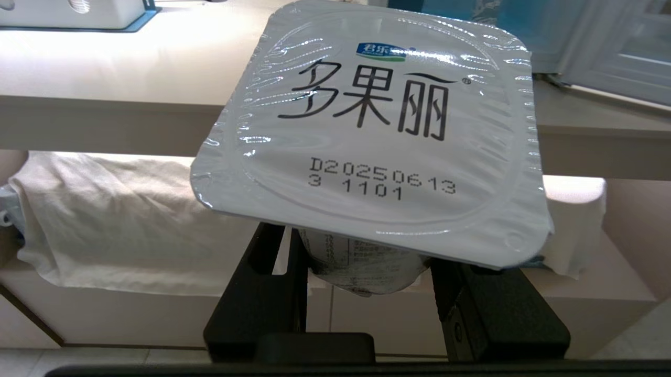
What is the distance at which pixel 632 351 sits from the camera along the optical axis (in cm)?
116.4

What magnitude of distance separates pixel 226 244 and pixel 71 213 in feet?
1.251

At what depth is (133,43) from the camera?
0.665 meters

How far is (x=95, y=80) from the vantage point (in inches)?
21.16

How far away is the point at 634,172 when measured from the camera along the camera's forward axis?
22.60 inches

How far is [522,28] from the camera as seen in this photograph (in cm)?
66.6

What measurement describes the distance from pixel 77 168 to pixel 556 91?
1049mm

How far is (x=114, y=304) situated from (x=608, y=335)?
4.587ft

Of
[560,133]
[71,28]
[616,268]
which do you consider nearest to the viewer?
[560,133]

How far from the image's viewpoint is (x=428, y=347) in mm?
1048

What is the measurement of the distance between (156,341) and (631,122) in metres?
1.284

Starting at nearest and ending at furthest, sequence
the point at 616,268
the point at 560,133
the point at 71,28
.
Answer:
1. the point at 560,133
2. the point at 71,28
3. the point at 616,268

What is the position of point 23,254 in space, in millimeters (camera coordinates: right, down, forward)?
(-762, 157, 829)

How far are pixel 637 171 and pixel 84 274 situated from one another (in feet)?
3.853

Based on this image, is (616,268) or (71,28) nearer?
(71,28)

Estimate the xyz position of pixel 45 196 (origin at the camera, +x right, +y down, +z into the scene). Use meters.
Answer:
(-0.685, 0.014, 0.801)

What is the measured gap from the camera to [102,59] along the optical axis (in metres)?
0.600

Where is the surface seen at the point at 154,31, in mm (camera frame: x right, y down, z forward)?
(-389, -339, 725)

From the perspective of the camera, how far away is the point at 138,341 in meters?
1.058

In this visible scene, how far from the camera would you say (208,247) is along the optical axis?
0.827 meters

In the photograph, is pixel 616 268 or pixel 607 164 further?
pixel 616 268

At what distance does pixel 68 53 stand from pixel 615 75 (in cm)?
93.5

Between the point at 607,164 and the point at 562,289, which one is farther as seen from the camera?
the point at 562,289
